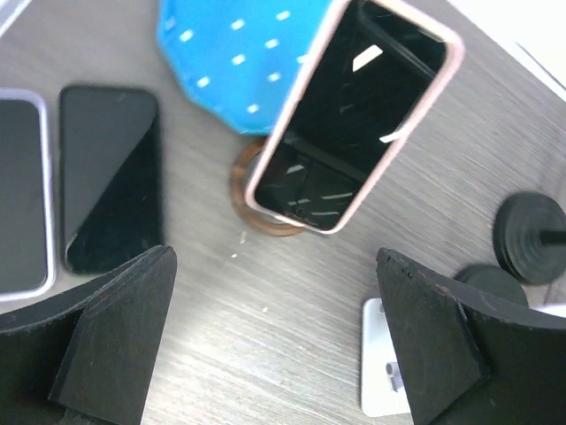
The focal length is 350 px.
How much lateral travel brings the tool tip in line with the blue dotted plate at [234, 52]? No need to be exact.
0.04 meters to the left
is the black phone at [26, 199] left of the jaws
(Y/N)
Y
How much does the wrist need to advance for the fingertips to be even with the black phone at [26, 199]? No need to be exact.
0.09 meters
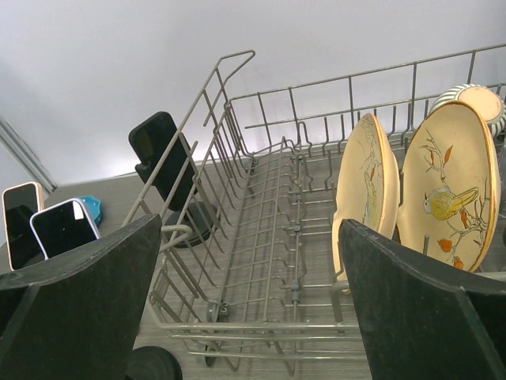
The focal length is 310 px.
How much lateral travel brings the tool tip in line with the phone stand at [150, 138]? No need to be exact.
0.14 meters to the left
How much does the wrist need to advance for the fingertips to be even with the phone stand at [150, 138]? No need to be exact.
0.25 meters
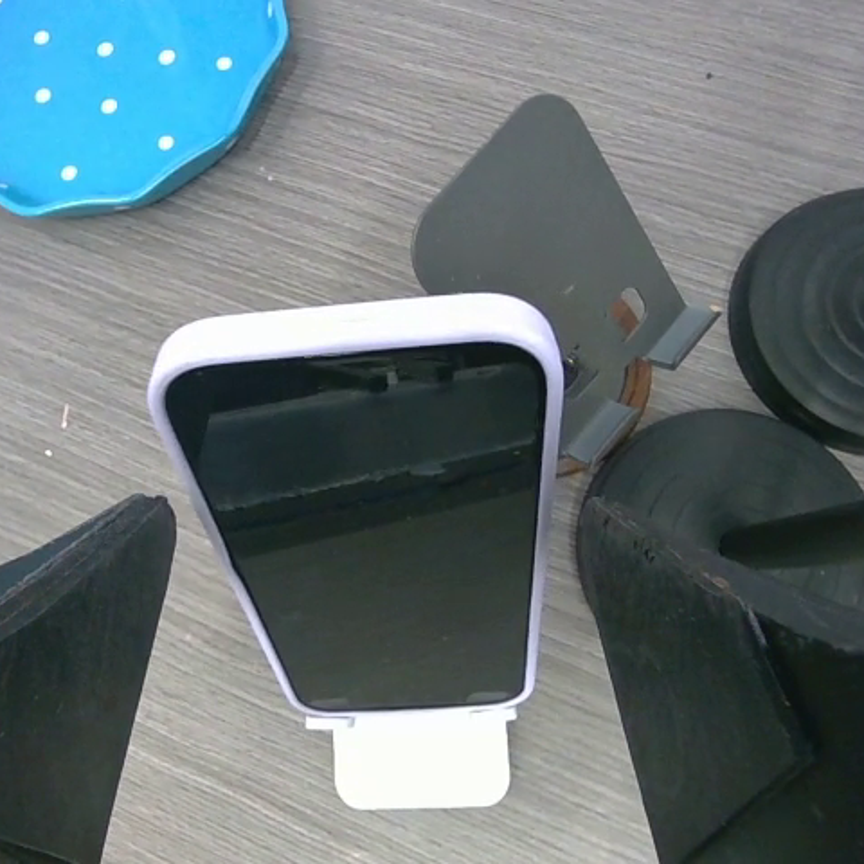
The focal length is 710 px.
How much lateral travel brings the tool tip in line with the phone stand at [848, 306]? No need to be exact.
0.18 meters to the right
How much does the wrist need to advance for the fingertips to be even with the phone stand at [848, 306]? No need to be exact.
0.13 meters
